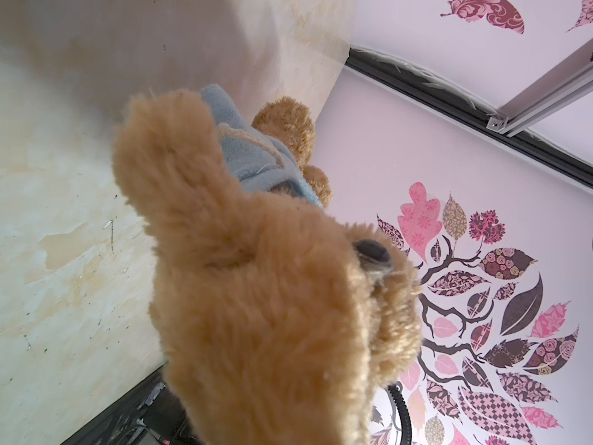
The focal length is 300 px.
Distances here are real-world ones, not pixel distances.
Length of the straight line joining the point at (x=82, y=350) and the point at (x=25, y=352)?
=> 6.9 cm
Is the point at (x=25, y=352) located more distant from the camera compared to the point at (x=305, y=400)? True or false?
=> True
What's the as-the-crow-flies distance from the point at (x=469, y=254) to the point at (x=587, y=204)?
=> 29.6 cm
Tell me if the point at (x=82, y=350) is farther away than the point at (x=469, y=254). True or false?
=> False
130 cm — is the point at (x=487, y=170) closer than that to the camera? True or false?
=> True
